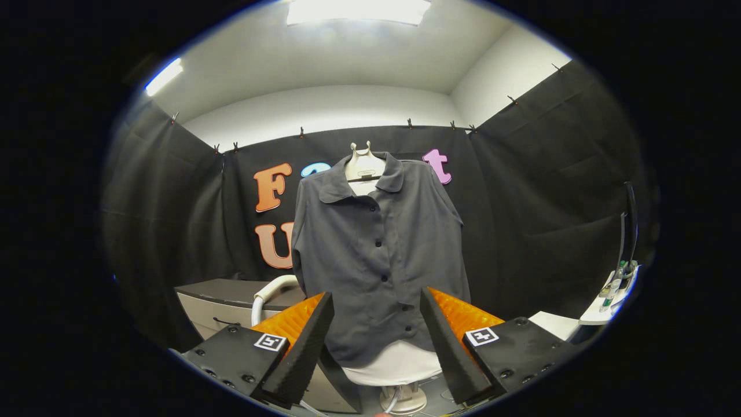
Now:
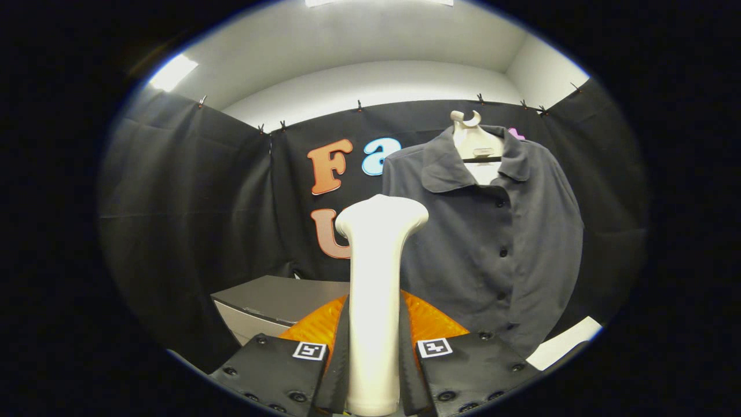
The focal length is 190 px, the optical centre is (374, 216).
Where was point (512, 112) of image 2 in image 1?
[437, 133]
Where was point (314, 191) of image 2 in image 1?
[257, 208]
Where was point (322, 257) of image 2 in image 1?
[265, 267]
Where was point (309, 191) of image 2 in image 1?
[253, 208]
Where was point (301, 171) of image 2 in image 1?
[247, 190]
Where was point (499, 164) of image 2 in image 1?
[377, 181]
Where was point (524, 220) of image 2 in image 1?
[396, 220]
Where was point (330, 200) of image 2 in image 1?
[271, 216]
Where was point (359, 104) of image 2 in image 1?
[301, 131]
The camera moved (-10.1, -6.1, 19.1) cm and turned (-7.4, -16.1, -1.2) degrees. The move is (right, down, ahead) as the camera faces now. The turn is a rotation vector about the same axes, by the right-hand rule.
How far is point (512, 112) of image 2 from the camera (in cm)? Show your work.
In image 1: (437, 133)
Lens distortion: too large to triangulate
Depth by eye ≈ 95.3 cm
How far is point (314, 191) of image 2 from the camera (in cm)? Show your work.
In image 1: (257, 208)
Lens distortion: too large to triangulate
Depth by eye ≈ 124.7 cm
